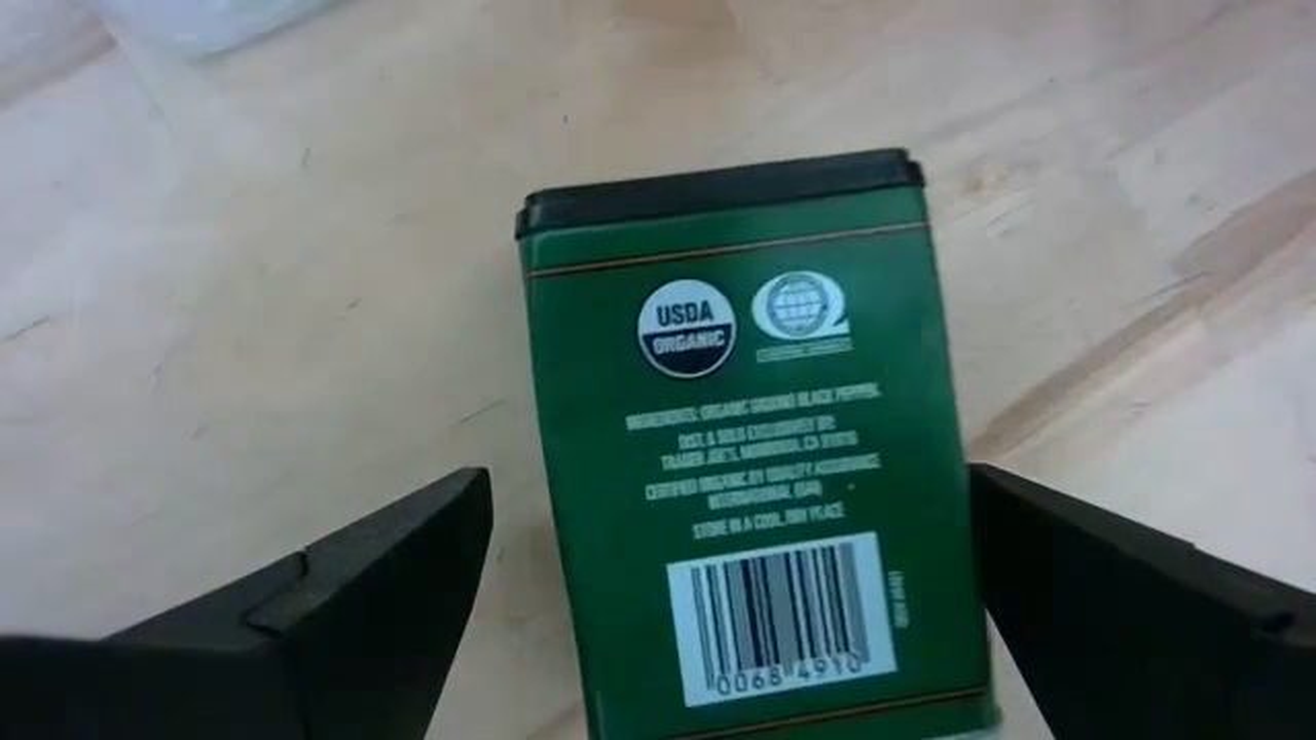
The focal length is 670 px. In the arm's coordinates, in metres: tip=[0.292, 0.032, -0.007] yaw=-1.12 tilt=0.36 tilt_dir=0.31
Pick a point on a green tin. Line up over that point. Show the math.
Green tin: at (755, 453)
Spot straight below the gripper: (725, 492)
Error right in the image ≈ 0.000 m
Error up in the image ≈ 0.010 m
Image right, in the arm's axes = (cos(yaw), sin(yaw)) = (cos(-1.12), sin(-1.12)) = (0.436, -0.900)
Image up, in the arm's axes = (-sin(yaw), cos(yaw)) = (0.900, 0.436)
Move = error right * image right + error up * image up = 0.000 * (0.436, -0.900) + 0.010 * (0.900, 0.436) = (0.009, 0.004) m
New position = tip + move = (0.292, 0.032) + (0.009, 0.004) = (0.301, 0.036) m
Distance to move = sqrt(0.009^2 + 0.004^2) = 0.010 m
Lined up already (within 0.02 m)? 0.010 < 0.02, so yes
